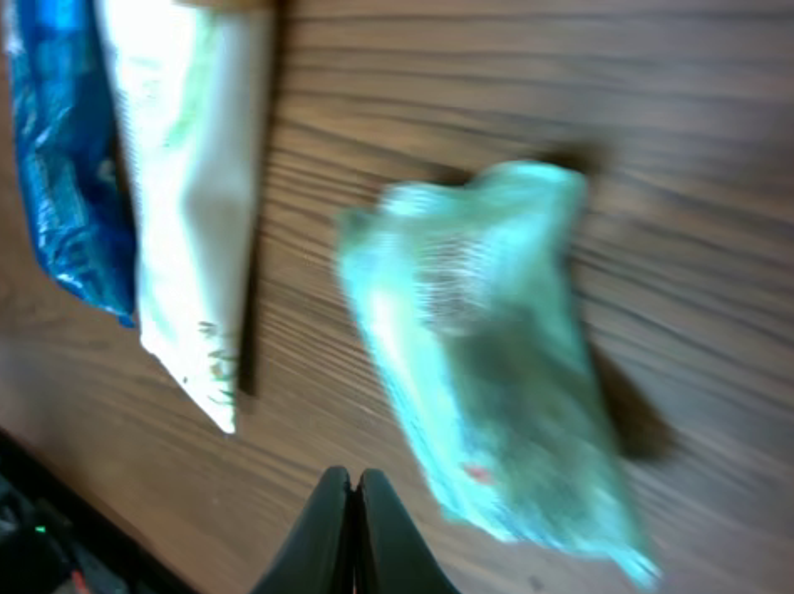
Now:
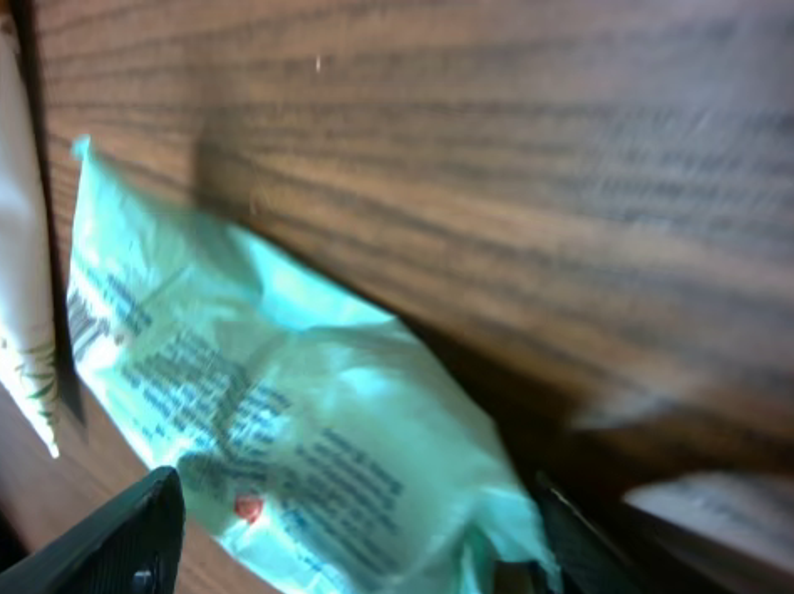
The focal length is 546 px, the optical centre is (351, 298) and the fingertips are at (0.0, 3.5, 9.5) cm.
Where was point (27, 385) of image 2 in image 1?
[222, 367]
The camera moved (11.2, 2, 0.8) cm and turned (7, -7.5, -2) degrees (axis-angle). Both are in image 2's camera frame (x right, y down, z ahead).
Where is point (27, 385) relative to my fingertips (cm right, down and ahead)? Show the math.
Match in image 1: (222, 367)
Lens distortion: small
With the camera's turn undone = (222, 367) rotated by (-7, 7.5, 2) degrees = (290, 431)
Parallax in x = 290 − 27 = 263 px
Pixels from centre = 290 − 351 = -61 px
Depth = (focal length × move right − pixels from centre × move ahead) / parallax = (546 × 11.2 − (-61) × 0.8) / 263 = (6115.2 − (-48.8)) / 263 = 6164 / 263 = 23.4 cm
Right of the camera ≈ -14.0 cm
Down from the camera ≈ 3.8 cm
Offset = (right, down, depth) − fingertips = (-14.0, 3.8, 23.4) − (0.0, 3.5, 9.5) = (-14.0, 0.3, 13.9) cm
If I closed now, would that point be between the fingertips? no
